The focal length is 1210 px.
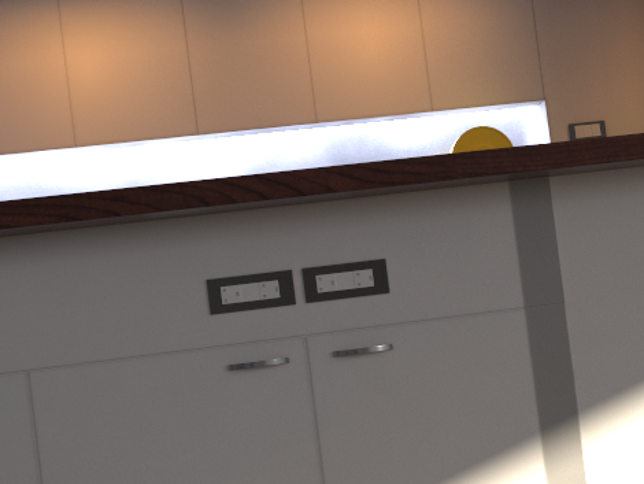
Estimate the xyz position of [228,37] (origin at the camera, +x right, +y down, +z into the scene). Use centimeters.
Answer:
(-38, -83, 508)

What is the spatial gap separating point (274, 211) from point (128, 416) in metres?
0.47

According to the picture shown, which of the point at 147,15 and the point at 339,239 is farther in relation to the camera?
the point at 147,15

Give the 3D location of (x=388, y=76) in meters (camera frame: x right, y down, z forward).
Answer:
(0.28, -0.69, 5.10)

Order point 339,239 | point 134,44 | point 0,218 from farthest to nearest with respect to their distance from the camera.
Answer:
point 134,44, point 339,239, point 0,218

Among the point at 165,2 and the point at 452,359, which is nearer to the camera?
the point at 452,359

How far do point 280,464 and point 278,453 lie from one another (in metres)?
0.02

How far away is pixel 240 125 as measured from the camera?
5049 mm

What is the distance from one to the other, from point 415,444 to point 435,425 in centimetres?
5

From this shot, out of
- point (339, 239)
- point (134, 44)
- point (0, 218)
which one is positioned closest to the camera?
point (0, 218)

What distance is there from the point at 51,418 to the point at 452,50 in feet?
10.6

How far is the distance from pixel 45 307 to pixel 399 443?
712 millimetres

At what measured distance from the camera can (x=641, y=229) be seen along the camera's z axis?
239 centimetres

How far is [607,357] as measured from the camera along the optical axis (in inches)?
93.0

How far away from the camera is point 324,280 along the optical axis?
7.68 ft

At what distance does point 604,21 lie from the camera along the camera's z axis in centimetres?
517

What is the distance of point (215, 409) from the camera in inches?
91.0

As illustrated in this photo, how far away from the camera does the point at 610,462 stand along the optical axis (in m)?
2.35

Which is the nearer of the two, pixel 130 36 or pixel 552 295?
pixel 552 295

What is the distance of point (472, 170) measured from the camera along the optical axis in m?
2.26

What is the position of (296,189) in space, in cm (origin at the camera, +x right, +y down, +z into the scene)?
(-5, -9, 224)

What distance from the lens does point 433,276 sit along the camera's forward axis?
2356mm

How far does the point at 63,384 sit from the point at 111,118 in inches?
112
